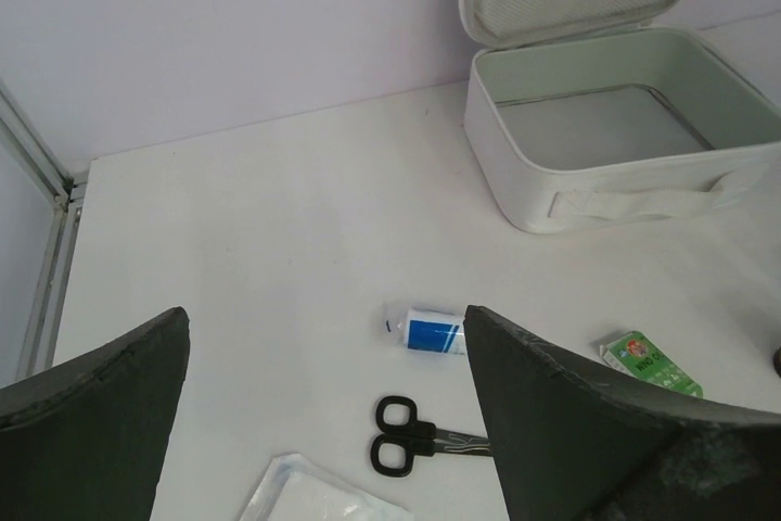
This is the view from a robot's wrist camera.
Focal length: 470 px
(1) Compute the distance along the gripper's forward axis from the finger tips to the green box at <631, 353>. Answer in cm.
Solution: 9.5
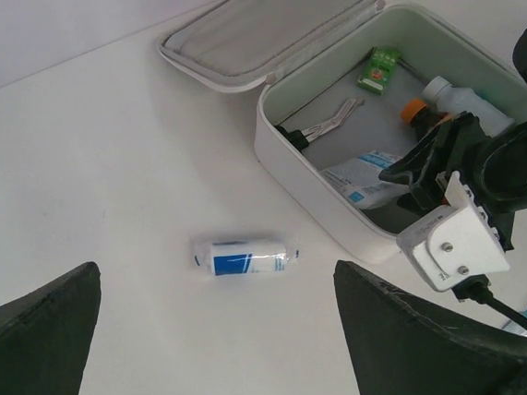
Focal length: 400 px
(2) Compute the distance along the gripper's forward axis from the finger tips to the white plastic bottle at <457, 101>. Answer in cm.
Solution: 31.9
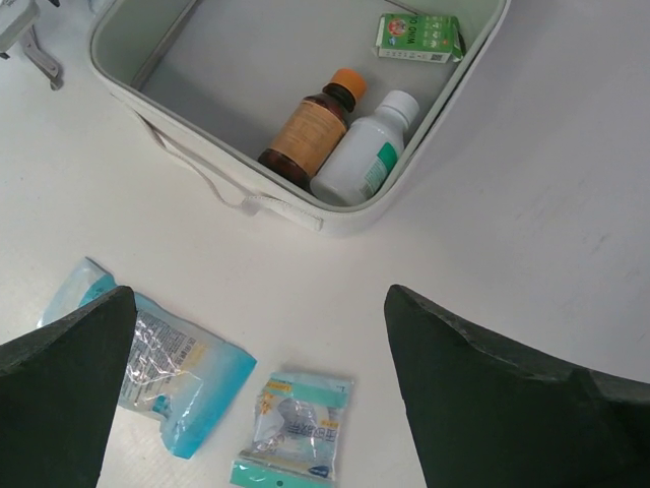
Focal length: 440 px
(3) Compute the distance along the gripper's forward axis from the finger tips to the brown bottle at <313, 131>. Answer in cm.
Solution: 19.2
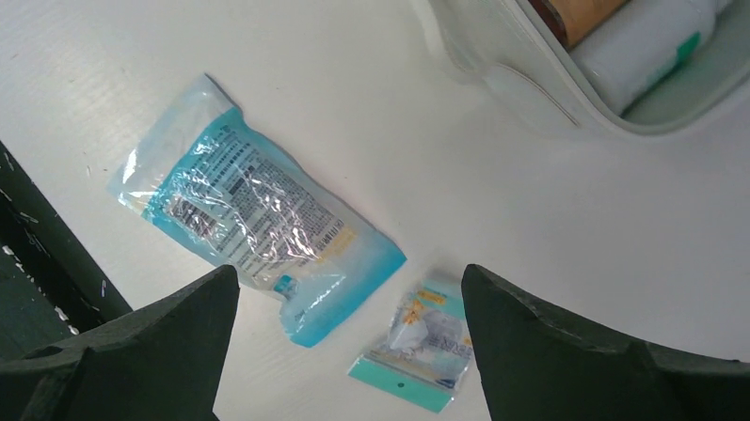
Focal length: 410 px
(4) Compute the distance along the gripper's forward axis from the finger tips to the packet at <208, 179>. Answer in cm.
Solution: 9.4
